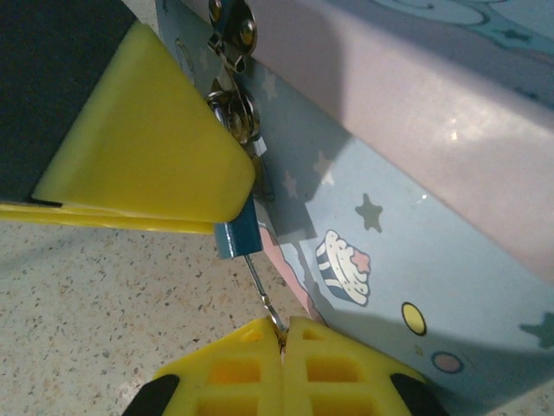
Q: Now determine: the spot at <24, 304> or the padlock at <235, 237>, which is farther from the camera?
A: the spot at <24, 304>
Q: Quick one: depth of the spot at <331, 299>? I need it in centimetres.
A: about 8.1 centimetres
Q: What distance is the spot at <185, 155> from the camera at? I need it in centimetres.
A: about 6.8 centimetres
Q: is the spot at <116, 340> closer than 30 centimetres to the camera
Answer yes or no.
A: yes
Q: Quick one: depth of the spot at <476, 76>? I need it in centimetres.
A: about 3.9 centimetres
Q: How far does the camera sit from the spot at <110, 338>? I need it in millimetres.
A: about 171 millimetres
